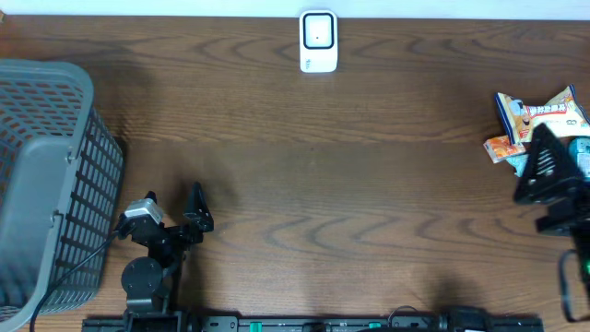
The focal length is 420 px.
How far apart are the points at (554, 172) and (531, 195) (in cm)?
2.9
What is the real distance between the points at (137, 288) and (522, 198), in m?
0.49
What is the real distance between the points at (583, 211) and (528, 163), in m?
0.07
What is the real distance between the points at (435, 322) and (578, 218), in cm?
43.3
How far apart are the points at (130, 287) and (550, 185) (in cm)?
51.9
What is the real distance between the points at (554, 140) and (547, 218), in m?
0.07
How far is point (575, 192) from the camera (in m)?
0.36
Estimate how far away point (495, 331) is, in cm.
67.2
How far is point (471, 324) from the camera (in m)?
0.68
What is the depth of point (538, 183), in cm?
39.3
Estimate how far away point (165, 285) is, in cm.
60.7
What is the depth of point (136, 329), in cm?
62.3
